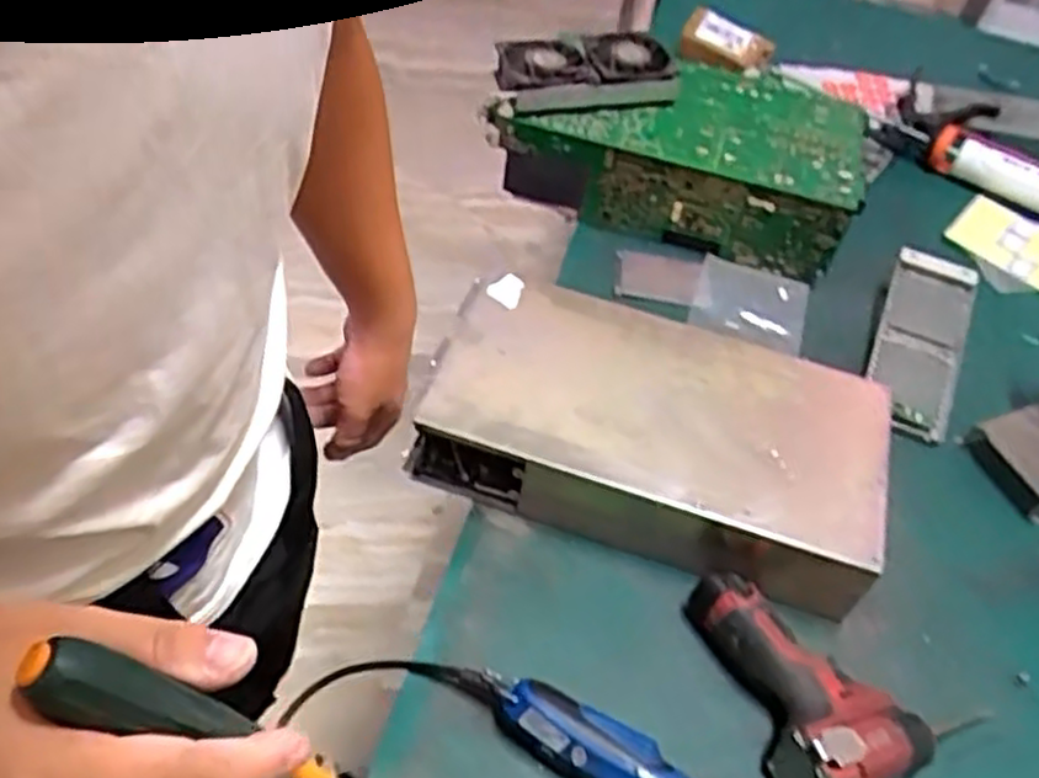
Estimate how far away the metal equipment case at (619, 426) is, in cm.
80.9
